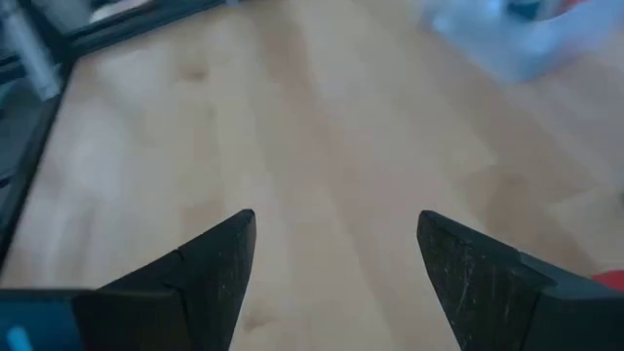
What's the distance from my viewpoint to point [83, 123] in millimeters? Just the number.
426
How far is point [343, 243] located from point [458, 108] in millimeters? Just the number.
174
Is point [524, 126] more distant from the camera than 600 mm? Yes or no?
no
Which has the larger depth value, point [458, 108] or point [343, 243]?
point [458, 108]
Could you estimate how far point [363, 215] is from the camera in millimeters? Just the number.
256
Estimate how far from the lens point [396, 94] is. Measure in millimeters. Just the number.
329
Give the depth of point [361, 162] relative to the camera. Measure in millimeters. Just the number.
287
